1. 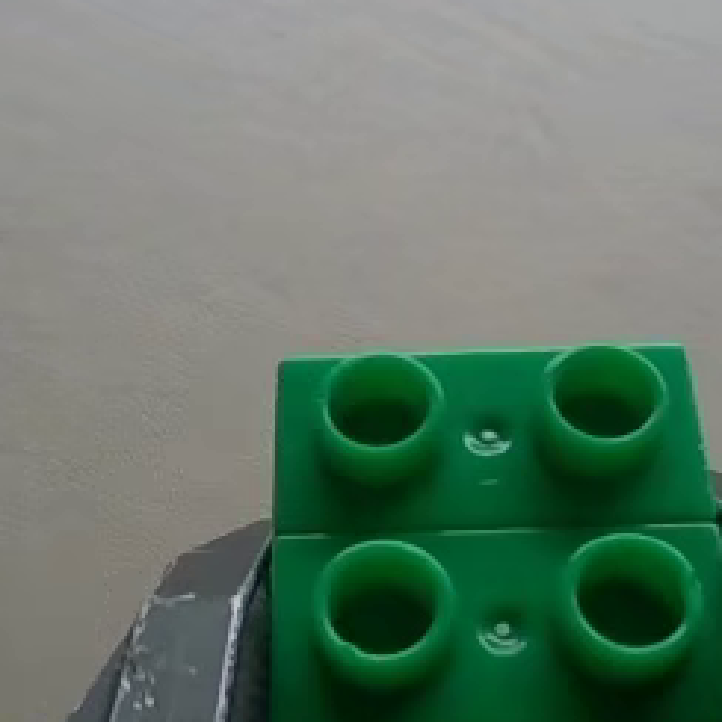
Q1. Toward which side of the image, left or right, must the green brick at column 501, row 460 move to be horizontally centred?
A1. left

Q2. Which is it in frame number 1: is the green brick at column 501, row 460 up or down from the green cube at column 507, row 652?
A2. up

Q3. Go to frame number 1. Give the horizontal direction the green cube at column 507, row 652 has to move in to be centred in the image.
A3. left

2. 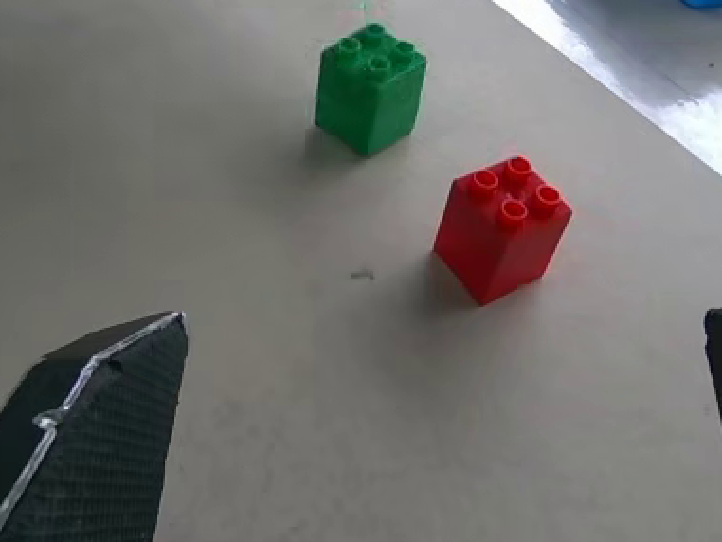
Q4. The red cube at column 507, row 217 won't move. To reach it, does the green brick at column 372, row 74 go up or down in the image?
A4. down

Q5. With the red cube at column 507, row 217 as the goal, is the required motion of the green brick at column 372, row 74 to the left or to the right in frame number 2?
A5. right

